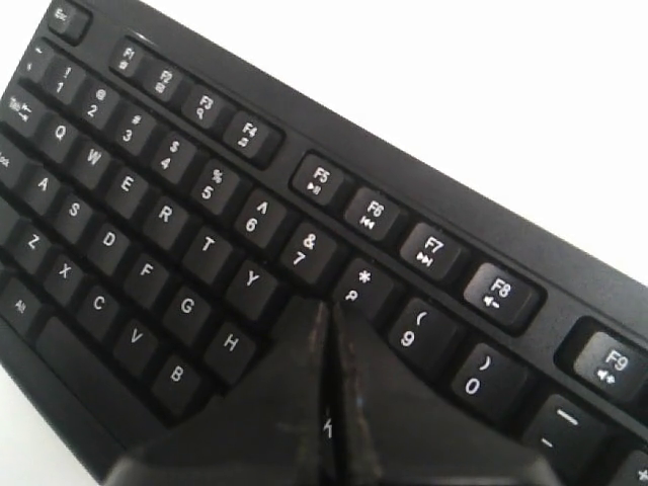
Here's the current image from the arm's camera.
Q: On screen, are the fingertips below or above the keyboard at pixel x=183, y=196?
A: Below
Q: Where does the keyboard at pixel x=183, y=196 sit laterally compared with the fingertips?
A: Left: 1.8 inches
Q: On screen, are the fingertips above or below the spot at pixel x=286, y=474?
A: Above
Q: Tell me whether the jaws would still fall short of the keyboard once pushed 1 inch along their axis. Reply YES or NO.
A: YES
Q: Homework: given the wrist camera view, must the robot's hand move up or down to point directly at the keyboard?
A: Up
